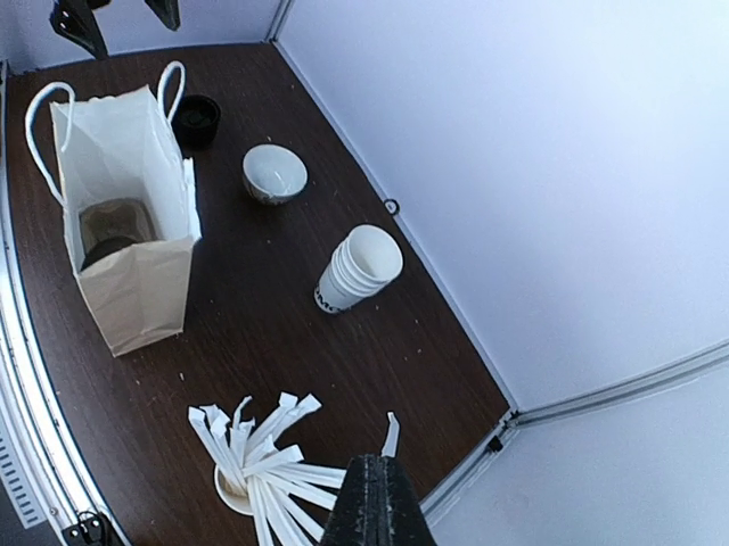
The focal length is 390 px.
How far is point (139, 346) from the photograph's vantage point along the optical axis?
0.467 m

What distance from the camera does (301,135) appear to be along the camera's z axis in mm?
804

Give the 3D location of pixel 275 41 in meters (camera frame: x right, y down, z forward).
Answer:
(-0.273, -0.657, 0.954)

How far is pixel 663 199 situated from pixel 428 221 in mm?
468

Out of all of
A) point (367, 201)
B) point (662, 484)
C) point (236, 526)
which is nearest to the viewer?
point (662, 484)

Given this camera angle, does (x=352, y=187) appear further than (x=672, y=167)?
Yes

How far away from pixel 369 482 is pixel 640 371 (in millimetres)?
685

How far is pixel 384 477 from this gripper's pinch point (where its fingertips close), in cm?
1.4

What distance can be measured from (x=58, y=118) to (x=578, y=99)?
2.234 feet

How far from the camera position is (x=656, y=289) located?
50.1 centimetres

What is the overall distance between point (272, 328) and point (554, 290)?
489 mm

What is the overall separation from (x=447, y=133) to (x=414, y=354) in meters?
0.421

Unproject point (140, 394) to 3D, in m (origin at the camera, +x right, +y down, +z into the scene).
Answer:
(-0.311, 0.168, 0.442)

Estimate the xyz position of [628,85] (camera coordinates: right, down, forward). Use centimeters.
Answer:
(38.1, -27.2, 43.7)

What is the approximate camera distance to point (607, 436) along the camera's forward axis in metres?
0.508

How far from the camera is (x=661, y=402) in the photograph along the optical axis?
0.478 m

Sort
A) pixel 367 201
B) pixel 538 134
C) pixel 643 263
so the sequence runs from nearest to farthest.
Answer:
pixel 643 263 → pixel 538 134 → pixel 367 201

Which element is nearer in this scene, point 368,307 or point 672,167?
point 672,167

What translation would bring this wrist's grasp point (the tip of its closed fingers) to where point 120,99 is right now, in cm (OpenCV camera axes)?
(-26.9, -23.7, 23.4)

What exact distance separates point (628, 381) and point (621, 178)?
14.16 inches

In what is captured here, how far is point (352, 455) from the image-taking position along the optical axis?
55.4 centimetres

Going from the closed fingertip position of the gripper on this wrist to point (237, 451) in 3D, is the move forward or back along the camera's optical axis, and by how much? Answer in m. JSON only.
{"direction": "forward", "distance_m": 0.243}

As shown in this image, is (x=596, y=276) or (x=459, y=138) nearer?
(x=596, y=276)

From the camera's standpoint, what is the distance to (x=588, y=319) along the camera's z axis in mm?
606

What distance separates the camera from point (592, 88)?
47.9 centimetres

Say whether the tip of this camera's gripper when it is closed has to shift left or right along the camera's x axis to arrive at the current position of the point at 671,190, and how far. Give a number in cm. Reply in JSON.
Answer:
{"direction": "right", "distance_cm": 44.3}

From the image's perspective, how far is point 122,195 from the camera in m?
0.465
